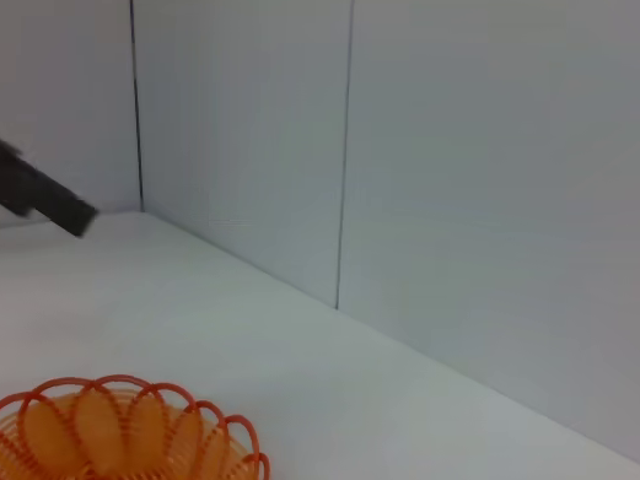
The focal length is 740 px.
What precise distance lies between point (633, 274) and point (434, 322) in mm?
168

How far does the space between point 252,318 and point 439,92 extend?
0.845 feet

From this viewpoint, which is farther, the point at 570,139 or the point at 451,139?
the point at 451,139

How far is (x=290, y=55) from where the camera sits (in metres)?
0.63

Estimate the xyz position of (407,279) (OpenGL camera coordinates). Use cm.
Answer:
(6.7, -3.0, -56.8)

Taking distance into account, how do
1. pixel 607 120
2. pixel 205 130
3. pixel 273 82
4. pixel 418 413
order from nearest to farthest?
pixel 607 120
pixel 418 413
pixel 273 82
pixel 205 130

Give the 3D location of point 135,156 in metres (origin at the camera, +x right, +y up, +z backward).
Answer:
(-0.221, 0.100, -0.906)

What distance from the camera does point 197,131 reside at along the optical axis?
785 mm

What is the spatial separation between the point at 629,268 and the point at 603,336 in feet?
0.16

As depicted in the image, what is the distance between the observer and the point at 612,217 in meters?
0.42

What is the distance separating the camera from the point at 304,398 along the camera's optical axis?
0.52 m

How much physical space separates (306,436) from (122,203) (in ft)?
1.73

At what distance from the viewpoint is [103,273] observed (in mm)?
744

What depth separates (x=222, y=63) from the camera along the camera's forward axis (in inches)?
28.40

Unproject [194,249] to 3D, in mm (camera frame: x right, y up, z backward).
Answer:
(-137, -11, -819)

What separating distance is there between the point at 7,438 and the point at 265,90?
39.4 cm

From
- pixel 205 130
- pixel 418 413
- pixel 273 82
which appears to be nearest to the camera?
pixel 418 413

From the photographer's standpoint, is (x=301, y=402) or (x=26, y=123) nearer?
(x=301, y=402)

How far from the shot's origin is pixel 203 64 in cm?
75.1

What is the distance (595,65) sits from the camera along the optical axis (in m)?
0.42

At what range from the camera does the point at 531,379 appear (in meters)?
0.49

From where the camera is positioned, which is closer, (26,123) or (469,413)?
(469,413)

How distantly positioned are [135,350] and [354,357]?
16.9 cm
